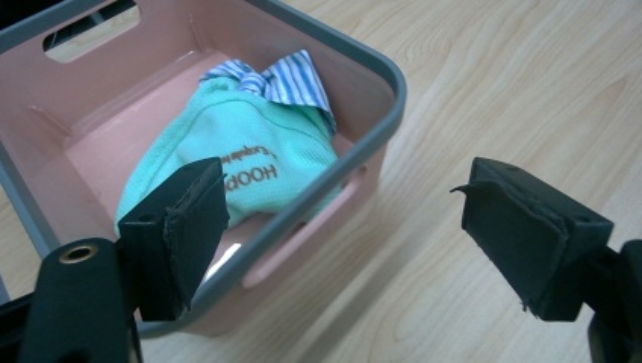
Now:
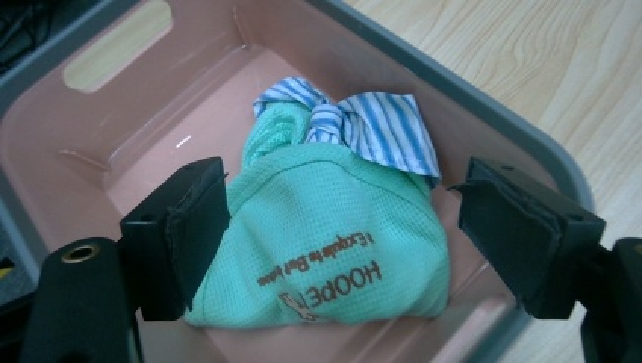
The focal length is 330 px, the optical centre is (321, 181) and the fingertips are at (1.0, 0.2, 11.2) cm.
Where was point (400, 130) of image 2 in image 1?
[298, 77]
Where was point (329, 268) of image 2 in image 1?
[234, 167]
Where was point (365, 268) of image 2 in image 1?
[264, 168]
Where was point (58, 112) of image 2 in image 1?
[33, 74]
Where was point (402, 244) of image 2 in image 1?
[302, 167]
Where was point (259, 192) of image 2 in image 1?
[191, 129]
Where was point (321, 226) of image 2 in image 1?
[232, 140]
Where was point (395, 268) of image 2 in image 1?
[292, 176]
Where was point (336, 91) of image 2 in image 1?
[262, 67]
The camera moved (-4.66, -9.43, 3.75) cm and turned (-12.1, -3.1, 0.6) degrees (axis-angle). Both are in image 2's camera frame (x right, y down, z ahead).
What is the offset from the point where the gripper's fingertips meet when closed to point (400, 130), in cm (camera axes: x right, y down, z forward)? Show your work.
In image 1: (298, 77)
Lens distortion: small
Without the rotation = (298, 77) rotated by (12.1, 3.1, -0.6) degrees = (313, -6)
Parallax in y = -6 − 130 = -136 px
Pixels from centre = -6 − 181 = -187 px
Depth = (focal length × move down − pixels from centre × move ahead) ÷ parallax = (330 × (-9.43) − (-187) × 3.75) ÷ (-136) = (-3111.9 − (-701.25)) ÷ (-136) = -2410.65 ÷ (-136) = 17.7 cm
Right of the camera = (x − centre x) × depth ÷ focal length = (400 − 321) × 17.7 ÷ 330 = 4.2 cm
Down from the camera = (y − centre y) × depth ÷ focal length = (130 − 181) × 17.7 ÷ 330 = -2.7 cm
From the fingertips = (right, down, depth) − fingertips = (4.2, -2.7, 17.7) − (1.0, 0.2, 11.2) = (3.2, -2.9, 6.5) cm
Would the fingertips close on that exact spot? no
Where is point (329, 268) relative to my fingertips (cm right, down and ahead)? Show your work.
In image 1: (234, 167)
Lens distortion: small
Without the rotation = (234, 167) rotated by (12.1, 3.1, -0.6) degrees = (250, 97)
Parallax in y = 97 − 268 = -171 px
Pixels from centre = 97 − 181 = -84 px
Depth = (focal length × move down − pixels from centre × move ahead) ÷ parallax = (330 × (-9.43) − (-84) × 3.75) ÷ (-171) = (-3111.9 − (-315)) ÷ (-171) = -2796.9 ÷ (-171) = 16.4 cm
Right of the camera = (x − centre x) × depth ÷ focal length = (329 − 321) × 16.4 ÷ 330 = 0.4 cm
Down from the camera = (y − centre y) × depth ÷ focal length = (268 − 181) × 16.4 ÷ 330 = 4.3 cm
From the fingertips = (right, down, depth) − fingertips = (0.4, 4.3, 16.4) − (1.0, 0.2, 11.2) = (-0.6, 4.1, 5.2) cm
Would the fingertips close on that exact spot? no
